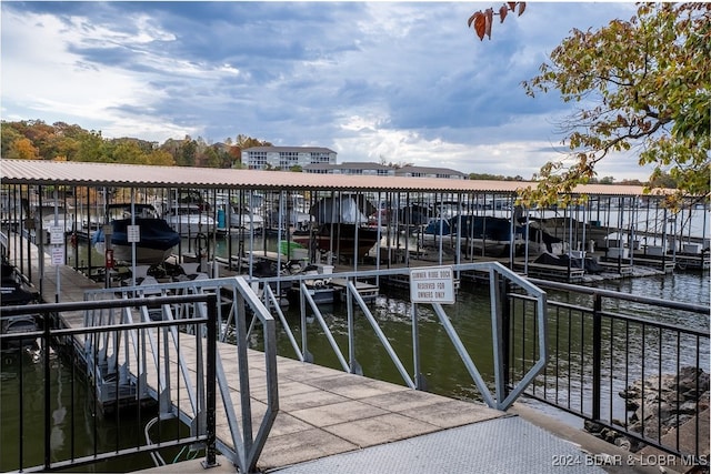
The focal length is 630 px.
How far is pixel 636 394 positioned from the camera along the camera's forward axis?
934 centimetres

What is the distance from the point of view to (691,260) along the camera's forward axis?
2533cm

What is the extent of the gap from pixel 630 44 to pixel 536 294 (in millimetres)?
3936

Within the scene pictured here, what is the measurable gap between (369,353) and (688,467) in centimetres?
812

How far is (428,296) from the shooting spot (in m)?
4.93

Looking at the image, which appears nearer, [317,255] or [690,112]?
[690,112]

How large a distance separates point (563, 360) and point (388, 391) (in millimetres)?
6468

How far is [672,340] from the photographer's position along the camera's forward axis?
12.5m

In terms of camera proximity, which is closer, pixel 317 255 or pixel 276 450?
pixel 276 450

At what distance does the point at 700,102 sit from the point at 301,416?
3.41 meters

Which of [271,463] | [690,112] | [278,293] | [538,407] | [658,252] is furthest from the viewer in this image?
[658,252]

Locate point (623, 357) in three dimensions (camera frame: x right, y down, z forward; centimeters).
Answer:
(481, 217, 1123)

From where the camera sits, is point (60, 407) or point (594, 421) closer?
point (594, 421)

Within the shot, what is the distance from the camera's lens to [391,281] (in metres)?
19.9

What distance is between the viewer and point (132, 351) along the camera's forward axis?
25.6 ft

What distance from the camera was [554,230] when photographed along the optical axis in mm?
26672

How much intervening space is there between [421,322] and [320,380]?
882 centimetres

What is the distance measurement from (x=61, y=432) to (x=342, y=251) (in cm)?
1372

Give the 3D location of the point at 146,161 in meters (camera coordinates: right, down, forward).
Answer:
(-19.04, -6.87, 56.94)

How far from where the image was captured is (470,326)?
47.1 feet

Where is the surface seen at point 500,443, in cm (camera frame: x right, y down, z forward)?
(92, 130, 395)

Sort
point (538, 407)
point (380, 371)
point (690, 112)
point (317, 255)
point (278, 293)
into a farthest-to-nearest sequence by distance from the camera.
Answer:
point (317, 255), point (278, 293), point (380, 371), point (538, 407), point (690, 112)

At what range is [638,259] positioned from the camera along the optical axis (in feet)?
84.8
